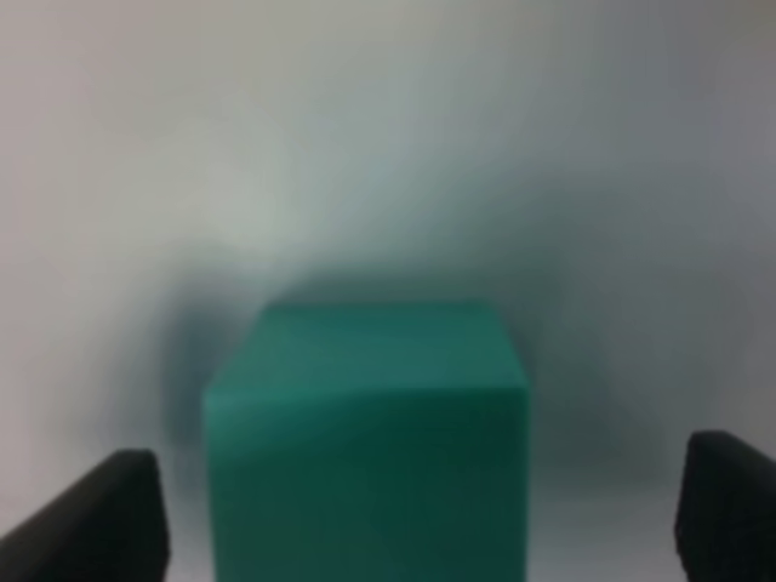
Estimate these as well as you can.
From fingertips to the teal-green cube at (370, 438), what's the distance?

Around 0.023 m

